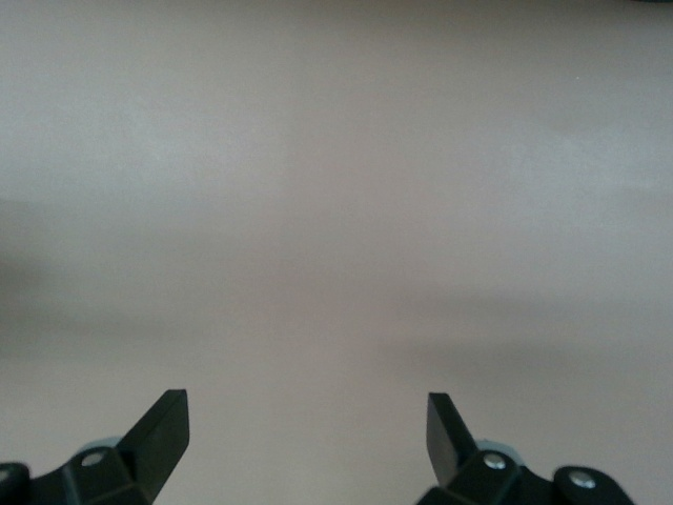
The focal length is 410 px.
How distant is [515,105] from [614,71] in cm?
13.2

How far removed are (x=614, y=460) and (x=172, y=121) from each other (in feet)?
2.486

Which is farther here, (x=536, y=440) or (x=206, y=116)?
(x=536, y=440)

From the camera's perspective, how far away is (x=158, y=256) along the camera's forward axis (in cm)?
53.7

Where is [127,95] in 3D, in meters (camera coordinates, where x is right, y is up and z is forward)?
(-0.269, 0.203, 0.514)

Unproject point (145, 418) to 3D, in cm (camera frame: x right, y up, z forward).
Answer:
(-6.1, -5.2, 12.7)

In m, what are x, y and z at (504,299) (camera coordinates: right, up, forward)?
(0.222, -0.061, 0.545)

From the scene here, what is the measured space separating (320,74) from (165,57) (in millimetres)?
196

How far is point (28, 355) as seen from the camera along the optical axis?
1.804 feet

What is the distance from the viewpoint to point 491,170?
526mm

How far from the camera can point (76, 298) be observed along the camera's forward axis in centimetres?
54.2

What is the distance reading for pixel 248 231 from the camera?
0.534 meters

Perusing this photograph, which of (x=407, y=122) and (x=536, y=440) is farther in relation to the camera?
(x=536, y=440)

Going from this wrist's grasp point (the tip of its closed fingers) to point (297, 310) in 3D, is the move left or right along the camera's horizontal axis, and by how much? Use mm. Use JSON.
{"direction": "left", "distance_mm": 45}

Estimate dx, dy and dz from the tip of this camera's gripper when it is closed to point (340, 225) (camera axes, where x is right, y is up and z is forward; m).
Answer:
(0.012, 0.097, 0.369)

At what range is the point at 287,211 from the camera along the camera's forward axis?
0.531 meters

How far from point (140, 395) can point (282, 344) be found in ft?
0.688

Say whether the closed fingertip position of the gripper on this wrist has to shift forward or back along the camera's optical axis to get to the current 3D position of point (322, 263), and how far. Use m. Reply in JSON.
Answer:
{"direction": "forward", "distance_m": 0.375}

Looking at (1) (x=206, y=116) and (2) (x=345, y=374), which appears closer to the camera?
(1) (x=206, y=116)

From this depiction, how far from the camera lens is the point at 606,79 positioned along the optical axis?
0.514 m

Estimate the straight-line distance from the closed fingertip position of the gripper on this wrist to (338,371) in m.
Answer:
0.403

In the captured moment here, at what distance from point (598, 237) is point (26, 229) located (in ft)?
2.485

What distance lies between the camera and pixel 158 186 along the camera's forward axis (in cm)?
52.7

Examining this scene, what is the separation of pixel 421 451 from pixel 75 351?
0.495 m

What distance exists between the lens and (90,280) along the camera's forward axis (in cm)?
53.9
